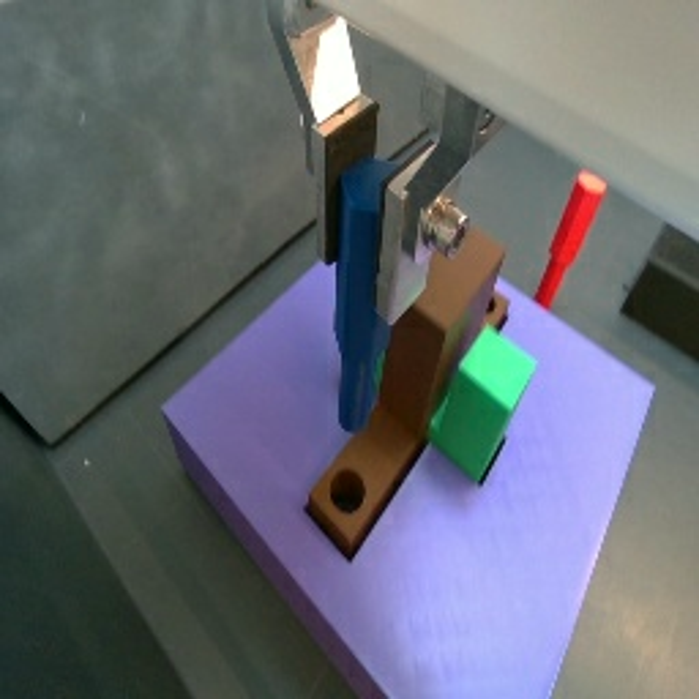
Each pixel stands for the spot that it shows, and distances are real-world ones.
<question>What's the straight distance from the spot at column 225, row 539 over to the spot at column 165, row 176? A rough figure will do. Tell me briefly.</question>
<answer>Roughly 222 mm.</answer>
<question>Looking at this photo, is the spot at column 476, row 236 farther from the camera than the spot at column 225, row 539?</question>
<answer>no</answer>
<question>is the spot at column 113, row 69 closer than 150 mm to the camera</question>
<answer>no</answer>
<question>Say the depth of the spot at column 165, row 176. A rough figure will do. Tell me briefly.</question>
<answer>Approximately 347 mm.</answer>
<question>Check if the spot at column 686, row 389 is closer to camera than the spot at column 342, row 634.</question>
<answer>no</answer>
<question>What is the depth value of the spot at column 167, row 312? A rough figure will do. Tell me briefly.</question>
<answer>Looks like 346 mm.</answer>
